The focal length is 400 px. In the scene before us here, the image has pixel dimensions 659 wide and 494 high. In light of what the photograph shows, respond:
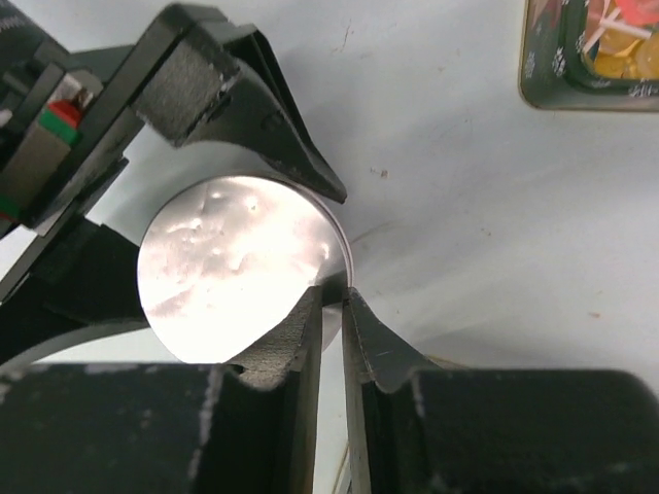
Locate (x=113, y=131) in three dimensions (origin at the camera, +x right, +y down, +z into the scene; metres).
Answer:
(-0.049, -0.026, 0.089)

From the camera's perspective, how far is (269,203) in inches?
5.71

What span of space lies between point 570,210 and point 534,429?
20.2 cm

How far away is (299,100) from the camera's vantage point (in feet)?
0.66

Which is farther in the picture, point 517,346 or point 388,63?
point 517,346

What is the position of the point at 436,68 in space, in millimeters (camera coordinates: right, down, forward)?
(50, -88, 195)

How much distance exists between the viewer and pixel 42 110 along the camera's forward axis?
0.261 feet

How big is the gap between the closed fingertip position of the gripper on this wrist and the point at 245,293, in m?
0.03

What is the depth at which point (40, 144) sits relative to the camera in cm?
8.1

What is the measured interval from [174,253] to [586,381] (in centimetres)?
14.3

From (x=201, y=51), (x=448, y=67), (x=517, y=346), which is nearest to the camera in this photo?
(x=201, y=51)

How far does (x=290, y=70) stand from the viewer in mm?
200

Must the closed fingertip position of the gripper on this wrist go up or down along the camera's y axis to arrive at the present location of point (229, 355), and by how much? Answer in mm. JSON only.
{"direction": "down", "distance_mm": 25}

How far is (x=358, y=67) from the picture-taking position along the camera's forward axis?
0.648 feet

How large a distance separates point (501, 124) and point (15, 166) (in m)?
0.19

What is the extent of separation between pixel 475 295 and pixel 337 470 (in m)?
0.13

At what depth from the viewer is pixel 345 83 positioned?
199 mm

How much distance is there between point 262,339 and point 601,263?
190 mm

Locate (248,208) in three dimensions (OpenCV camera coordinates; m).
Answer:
(-0.031, -0.015, 0.146)

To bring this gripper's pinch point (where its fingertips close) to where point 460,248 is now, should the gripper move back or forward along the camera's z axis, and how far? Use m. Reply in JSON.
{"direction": "forward", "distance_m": 0.060}

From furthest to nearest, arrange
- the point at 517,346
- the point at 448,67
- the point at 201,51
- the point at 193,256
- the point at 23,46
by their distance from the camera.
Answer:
the point at 517,346
the point at 448,67
the point at 193,256
the point at 23,46
the point at 201,51

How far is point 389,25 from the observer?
19.3cm

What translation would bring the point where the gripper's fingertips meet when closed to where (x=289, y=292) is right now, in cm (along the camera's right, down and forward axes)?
(-1.5, -0.1, 0.1)

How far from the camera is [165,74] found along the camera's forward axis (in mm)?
78

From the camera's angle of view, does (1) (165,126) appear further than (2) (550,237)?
No

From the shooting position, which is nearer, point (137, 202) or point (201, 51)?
point (201, 51)

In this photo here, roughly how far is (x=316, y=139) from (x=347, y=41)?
4.9 centimetres
